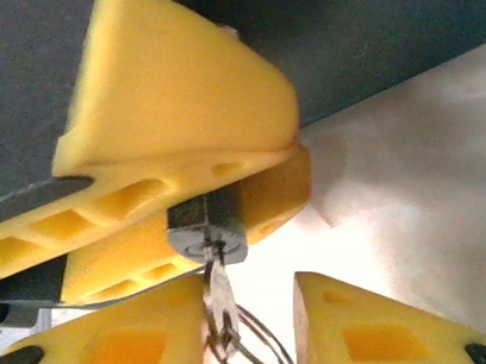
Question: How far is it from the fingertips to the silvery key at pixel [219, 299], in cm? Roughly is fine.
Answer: 1 cm.

